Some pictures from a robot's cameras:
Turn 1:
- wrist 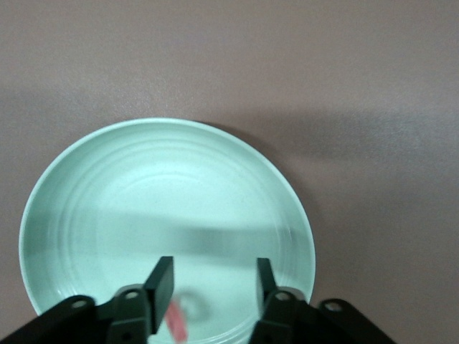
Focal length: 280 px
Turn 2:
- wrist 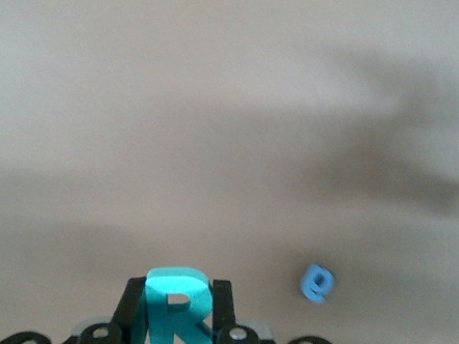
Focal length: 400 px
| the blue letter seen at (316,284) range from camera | 39.1 centimetres |
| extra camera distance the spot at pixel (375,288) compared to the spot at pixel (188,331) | 25.7 centimetres |
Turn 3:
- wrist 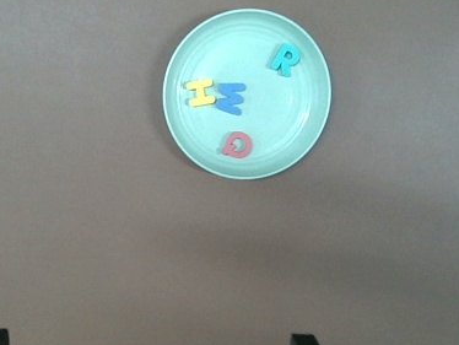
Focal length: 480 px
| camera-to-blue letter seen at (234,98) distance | 58.7 centimetres |
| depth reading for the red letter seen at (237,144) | 59.8 centimetres |
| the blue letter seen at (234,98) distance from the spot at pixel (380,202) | 23.7 centimetres |
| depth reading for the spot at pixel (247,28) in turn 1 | 18.3 centimetres |
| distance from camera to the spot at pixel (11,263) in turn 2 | 37.8 centimetres |
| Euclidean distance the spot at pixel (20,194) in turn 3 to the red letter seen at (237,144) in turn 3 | 28.4 centimetres |
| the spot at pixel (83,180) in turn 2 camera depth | 37.6 centimetres |
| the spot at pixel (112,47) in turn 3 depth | 56.8 centimetres |
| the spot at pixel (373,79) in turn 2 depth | 38.6 centimetres |
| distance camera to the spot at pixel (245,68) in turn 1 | 18.8 centimetres |
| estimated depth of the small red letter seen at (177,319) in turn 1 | 21.7 centimetres |
